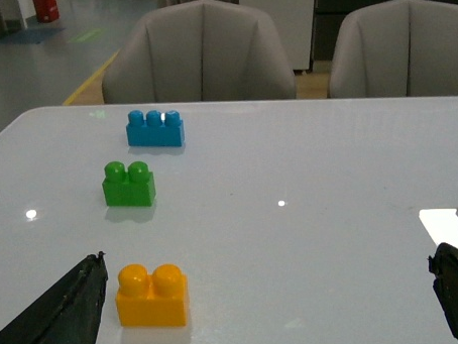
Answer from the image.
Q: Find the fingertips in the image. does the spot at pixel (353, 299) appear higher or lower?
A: lower
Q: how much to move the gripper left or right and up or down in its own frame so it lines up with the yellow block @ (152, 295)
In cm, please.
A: left 7.1, down 21.7
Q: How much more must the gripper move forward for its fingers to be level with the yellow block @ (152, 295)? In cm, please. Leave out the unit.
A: 17.9
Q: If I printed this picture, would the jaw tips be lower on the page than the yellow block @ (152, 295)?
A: no
